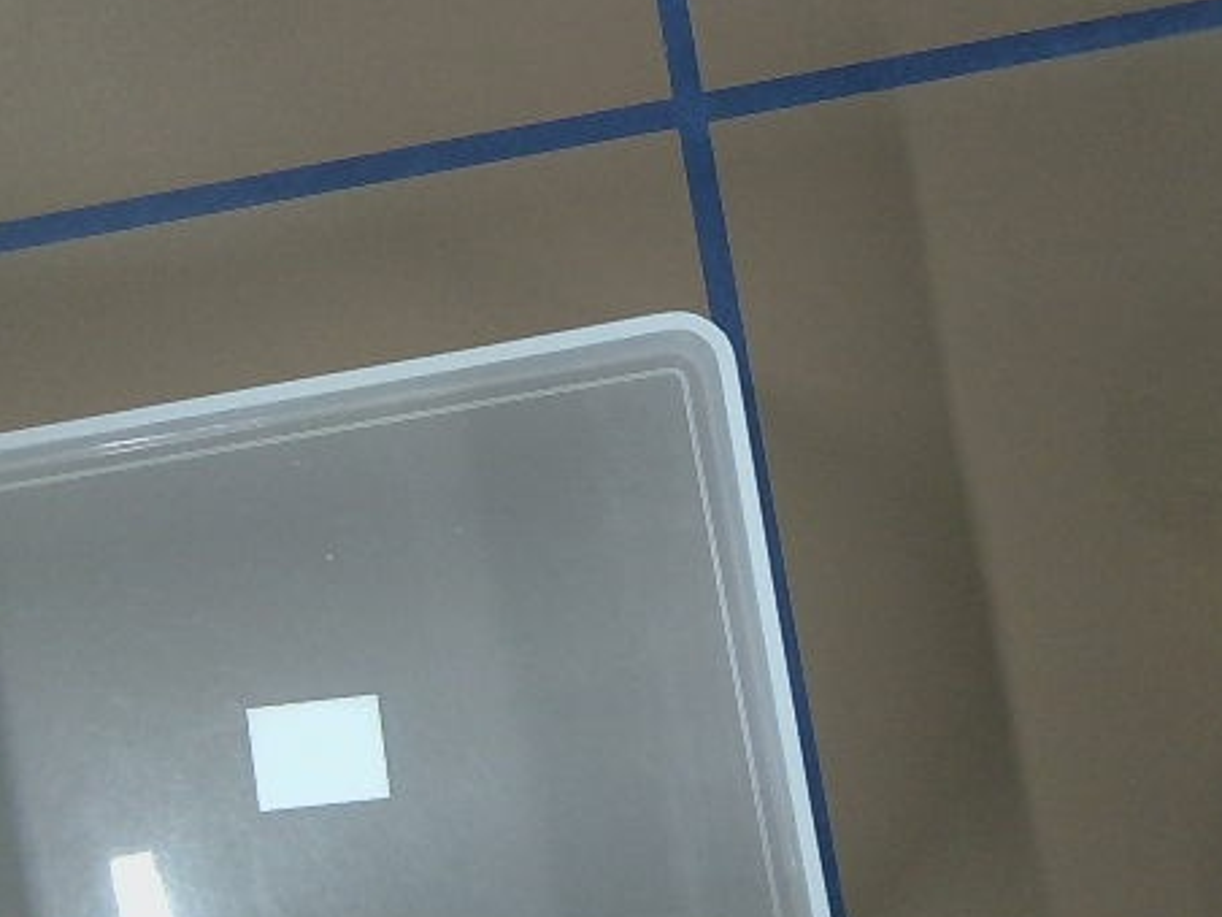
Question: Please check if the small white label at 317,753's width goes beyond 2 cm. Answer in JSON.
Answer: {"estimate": true}

